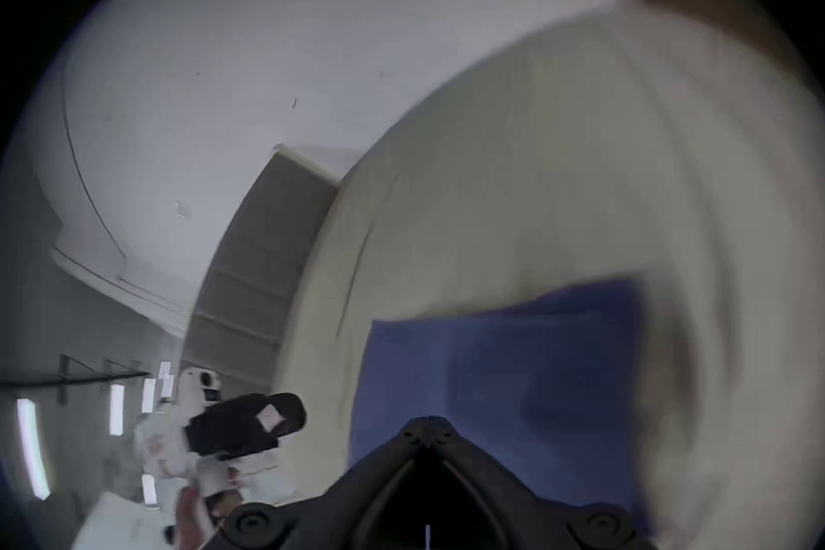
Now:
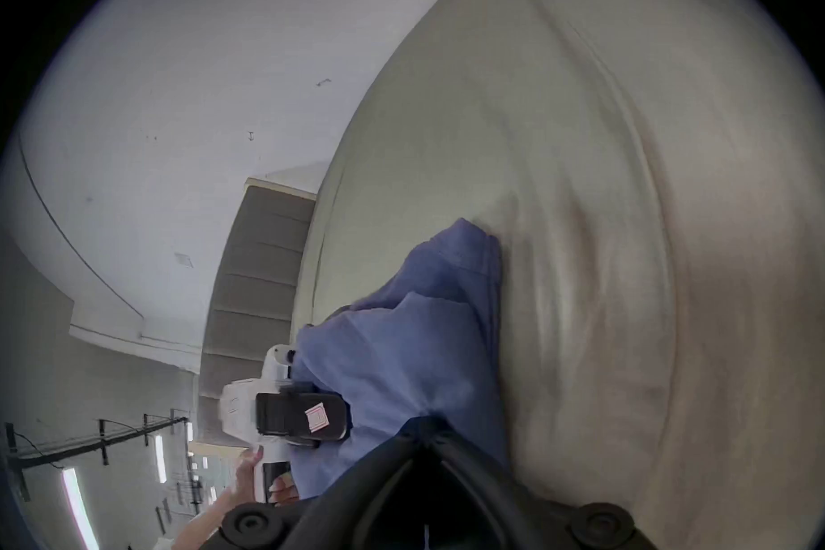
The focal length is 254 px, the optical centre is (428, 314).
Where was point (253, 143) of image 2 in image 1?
[293, 111]
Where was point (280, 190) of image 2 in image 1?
[305, 165]
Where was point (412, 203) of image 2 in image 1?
[540, 235]
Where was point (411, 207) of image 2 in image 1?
[539, 238]
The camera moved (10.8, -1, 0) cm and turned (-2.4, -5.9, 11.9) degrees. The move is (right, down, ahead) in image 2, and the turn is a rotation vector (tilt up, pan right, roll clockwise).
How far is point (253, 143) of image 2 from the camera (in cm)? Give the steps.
Same point in image 1: (293, 111)
Lens distortion: too large to triangulate
Depth: about 75.1 cm
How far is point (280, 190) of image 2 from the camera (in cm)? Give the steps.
Same point in image 1: (305, 165)
Lens distortion: too large to triangulate
Depth: about 99.9 cm
